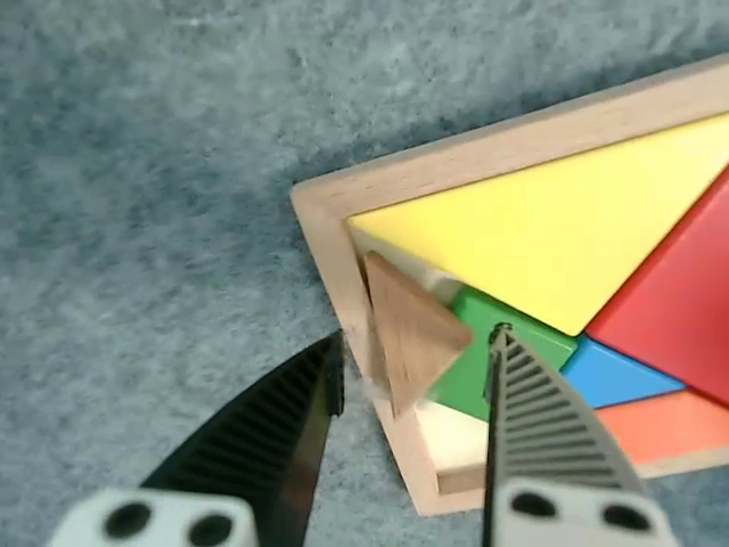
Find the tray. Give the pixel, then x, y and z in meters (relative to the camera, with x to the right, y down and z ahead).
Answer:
[478, 153], at (0.026, -0.027, 0.116)

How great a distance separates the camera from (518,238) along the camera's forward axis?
12.4 centimetres

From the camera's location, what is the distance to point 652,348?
0.136m

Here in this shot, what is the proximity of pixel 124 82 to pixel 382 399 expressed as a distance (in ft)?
0.352

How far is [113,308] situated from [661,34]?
15.5cm

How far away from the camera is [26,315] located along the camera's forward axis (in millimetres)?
152

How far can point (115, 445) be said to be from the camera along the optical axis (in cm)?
17.6

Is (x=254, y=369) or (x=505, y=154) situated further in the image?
(x=254, y=369)

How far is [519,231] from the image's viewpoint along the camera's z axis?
12.3 cm

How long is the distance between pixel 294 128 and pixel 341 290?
0.139 feet

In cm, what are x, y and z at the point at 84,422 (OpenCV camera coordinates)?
(-9.2, 4.9, 17.1)

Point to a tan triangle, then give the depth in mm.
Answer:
[409,332], 131 mm

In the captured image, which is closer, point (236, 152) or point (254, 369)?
point (236, 152)

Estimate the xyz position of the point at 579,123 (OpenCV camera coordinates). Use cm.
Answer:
(4.6, -3.2, 11.1)

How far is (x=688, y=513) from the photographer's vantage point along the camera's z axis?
0.178m

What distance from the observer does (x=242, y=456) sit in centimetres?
8.9

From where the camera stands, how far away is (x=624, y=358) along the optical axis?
13.8cm

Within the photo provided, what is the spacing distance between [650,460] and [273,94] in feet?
0.493
